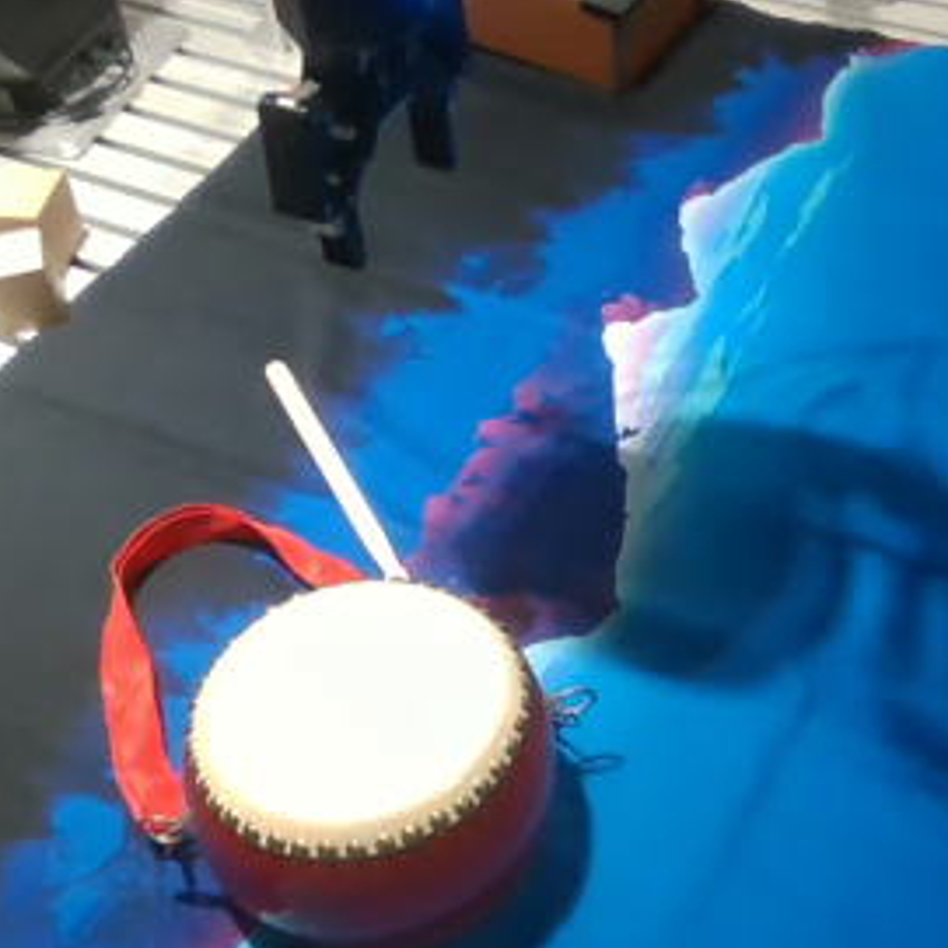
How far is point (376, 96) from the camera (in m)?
0.747
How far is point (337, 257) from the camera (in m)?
0.789
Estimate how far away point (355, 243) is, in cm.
78.6
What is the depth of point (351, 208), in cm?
77.3
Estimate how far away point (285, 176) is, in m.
0.747
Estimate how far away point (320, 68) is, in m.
0.730
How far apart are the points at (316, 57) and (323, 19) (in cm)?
2.1
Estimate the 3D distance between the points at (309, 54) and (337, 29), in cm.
2.2
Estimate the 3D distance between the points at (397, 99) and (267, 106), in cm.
8.1
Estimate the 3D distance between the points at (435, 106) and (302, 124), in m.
0.127
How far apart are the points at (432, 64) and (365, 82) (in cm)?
5.1
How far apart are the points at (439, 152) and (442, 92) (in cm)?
4.0
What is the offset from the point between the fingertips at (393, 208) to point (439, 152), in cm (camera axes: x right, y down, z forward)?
2.2, -3.3, 1.7
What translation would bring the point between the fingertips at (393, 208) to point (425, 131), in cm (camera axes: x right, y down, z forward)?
1.5, -4.2, 1.1
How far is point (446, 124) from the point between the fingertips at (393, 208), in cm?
5.1
